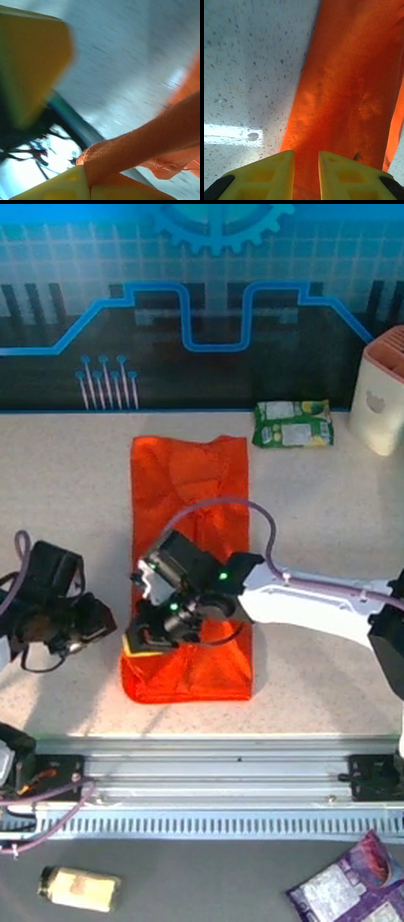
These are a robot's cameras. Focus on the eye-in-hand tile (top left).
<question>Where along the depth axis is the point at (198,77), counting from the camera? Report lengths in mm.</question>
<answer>~156 mm</answer>
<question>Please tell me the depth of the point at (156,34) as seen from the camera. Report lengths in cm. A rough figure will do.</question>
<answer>~17 cm</answer>
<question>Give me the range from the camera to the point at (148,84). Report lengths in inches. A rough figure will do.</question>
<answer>~7 in</answer>
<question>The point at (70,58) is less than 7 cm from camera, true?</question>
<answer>no</answer>
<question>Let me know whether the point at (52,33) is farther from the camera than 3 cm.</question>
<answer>yes</answer>
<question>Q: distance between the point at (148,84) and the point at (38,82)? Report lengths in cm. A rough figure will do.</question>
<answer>~13 cm</answer>
